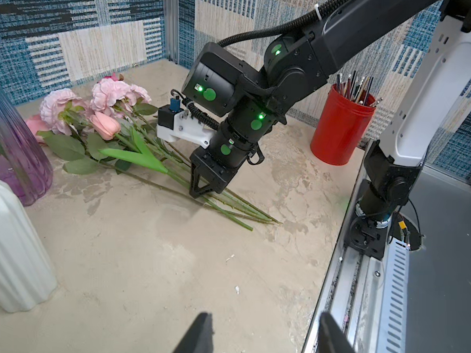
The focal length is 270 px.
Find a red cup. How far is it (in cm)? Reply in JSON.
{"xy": [344, 120], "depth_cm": 58.8}
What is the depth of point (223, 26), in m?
0.832
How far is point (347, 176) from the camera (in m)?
0.632
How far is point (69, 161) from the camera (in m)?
0.479
